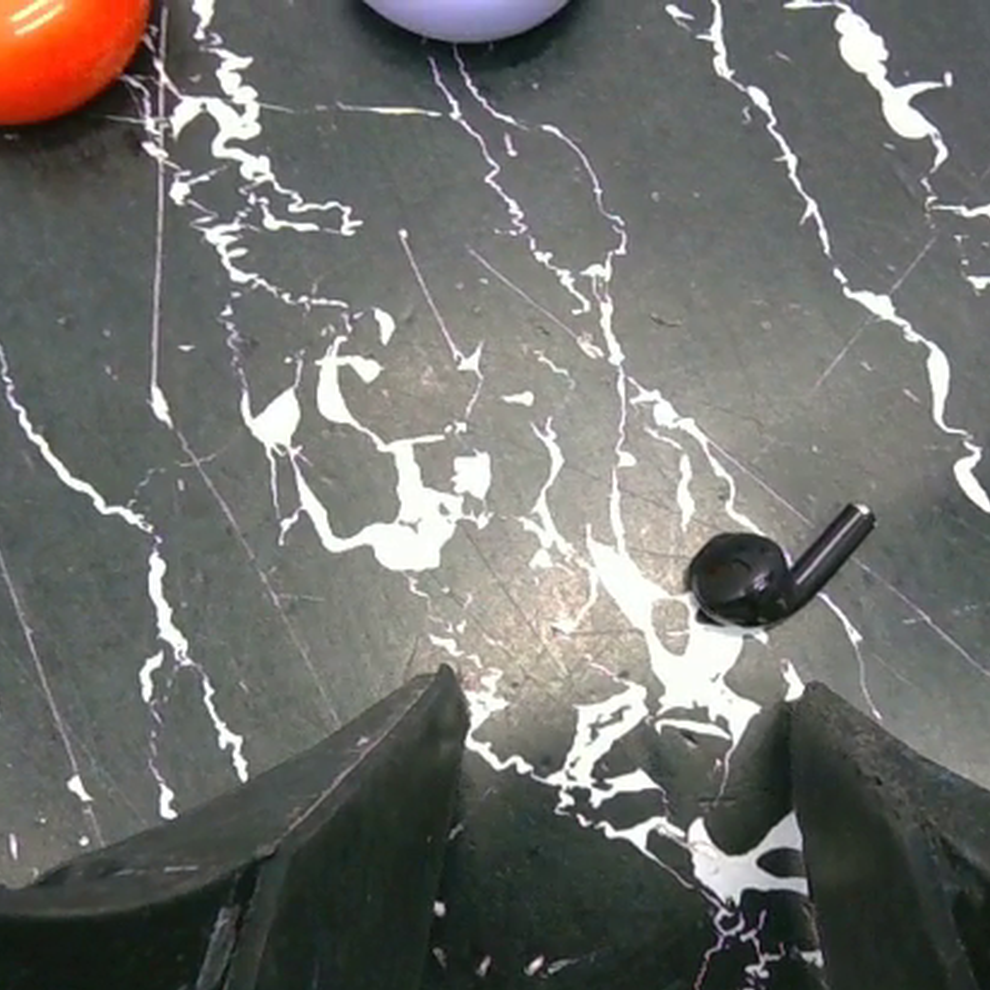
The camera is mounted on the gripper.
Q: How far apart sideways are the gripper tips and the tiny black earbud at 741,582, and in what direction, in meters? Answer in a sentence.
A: In the left-right direction, the tiny black earbud at 741,582 is displaced from the claw by 0.019 meters right.
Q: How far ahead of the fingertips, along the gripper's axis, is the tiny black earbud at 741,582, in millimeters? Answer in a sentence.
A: The tiny black earbud at 741,582 lies ahead of the gripper tips, along the gripper axis, by 16 millimeters.
